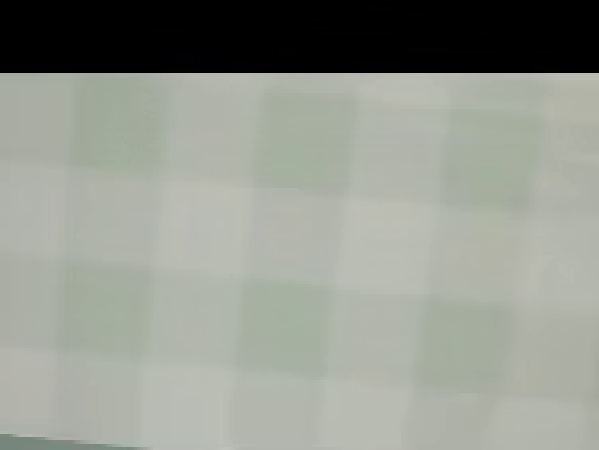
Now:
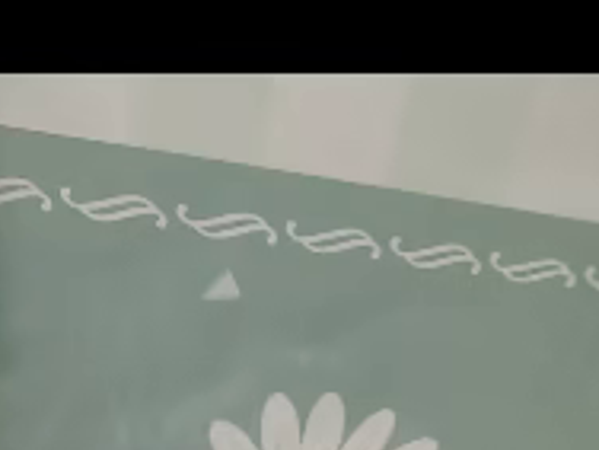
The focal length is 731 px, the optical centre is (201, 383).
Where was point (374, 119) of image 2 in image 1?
[391, 429]
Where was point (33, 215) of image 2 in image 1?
out of view
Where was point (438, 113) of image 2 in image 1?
[436, 423]
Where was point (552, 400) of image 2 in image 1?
out of view
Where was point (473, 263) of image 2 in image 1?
out of view
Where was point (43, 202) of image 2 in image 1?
out of view
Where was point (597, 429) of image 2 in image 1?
out of view
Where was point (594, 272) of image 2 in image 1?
out of view
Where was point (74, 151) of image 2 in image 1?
out of view
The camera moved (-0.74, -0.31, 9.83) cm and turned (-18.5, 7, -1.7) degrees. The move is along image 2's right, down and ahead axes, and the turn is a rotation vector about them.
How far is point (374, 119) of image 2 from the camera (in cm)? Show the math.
Match in image 1: (391, 429)
Lens distortion: small
Corrected for the turn = (391, 429) rotated by (18.5, -7, 1.7) degrees = (304, 194)
Shift in y = 194 - 119 = 75 px
Pixels from centre = 194 - 383 = -189 px
Depth = (focal length · move down - pixels from centre · move ahead) / shift = (731 · (-0.31) - (-189) · 9.83) / 75 = (-226.61 - (-1857.87)) / 75 = 1631.26 / 75 = 21.8 cm
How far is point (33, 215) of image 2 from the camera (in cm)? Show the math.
Match in image 1: out of view, so can't triangulate
Estimated depth ≈ 22.3 cm
